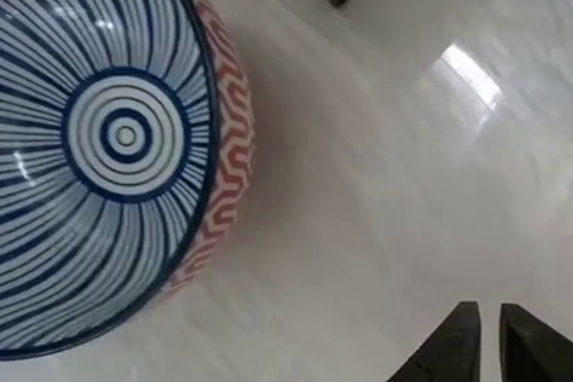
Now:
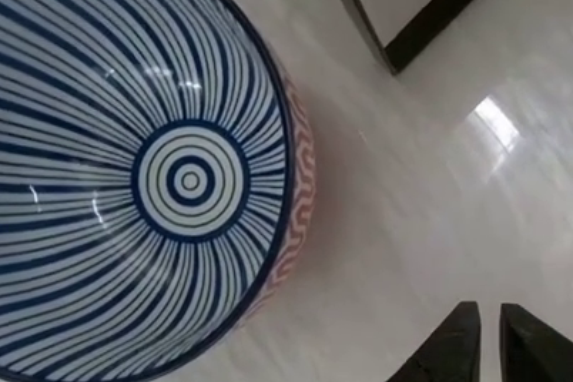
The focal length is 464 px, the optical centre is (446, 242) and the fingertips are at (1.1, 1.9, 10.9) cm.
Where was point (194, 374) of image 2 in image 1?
[145, 334]
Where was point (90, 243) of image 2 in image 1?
[22, 208]
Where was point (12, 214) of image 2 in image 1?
out of view
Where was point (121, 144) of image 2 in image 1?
[42, 98]
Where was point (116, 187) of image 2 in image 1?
[42, 147]
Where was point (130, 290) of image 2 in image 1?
[73, 255]
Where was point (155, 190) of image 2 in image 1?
[88, 147]
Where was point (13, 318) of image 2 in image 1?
out of view
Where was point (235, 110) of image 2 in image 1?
[166, 54]
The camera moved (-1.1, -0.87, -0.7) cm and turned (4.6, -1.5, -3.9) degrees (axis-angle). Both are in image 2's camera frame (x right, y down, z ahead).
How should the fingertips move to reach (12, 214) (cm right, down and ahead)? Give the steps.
In image 1: out of view, so can't triangulate
Estimated depth: about 15.6 cm
Right of the camera: about -14.8 cm
Down from the camera: about -1.0 cm
Offset = (right, down, depth) - fingertips = (-14.8, -1.0, 15.6) - (1.1, 1.9, 10.9) = (-15.9, -2.9, 4.7) cm
Would the fingertips close on that exact spot? no
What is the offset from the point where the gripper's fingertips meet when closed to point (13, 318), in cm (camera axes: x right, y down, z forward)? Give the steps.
In image 1: out of view, so can't triangulate
Estimated depth: about 14.0 cm
Right of the camera = (x - centre x) * depth / focal length = (13 - 446) * 14.0 / 464 = -13.1 cm
Down from the camera = (y - centre y) * depth / focal length = (318 - 242) * 14.0 / 464 = 2.3 cm
Offset = (right, down, depth) - fingertips = (-13.1, 2.3, 14.0) - (1.1, 1.9, 10.9) = (-14.2, 0.4, 3.1) cm
Would the fingertips close on that exact spot? no
